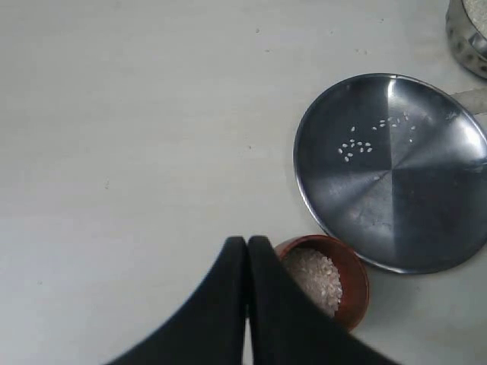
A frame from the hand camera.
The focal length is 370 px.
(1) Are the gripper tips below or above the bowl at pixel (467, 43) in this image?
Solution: The gripper tips appear below the bowl at pixel (467, 43) in the image.
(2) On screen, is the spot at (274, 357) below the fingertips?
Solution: Yes.
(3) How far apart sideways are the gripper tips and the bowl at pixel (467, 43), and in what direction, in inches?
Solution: For the bowl at pixel (467, 43): 8.9 in right.
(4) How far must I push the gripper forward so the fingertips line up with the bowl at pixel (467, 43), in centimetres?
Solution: Still 30.2 cm.
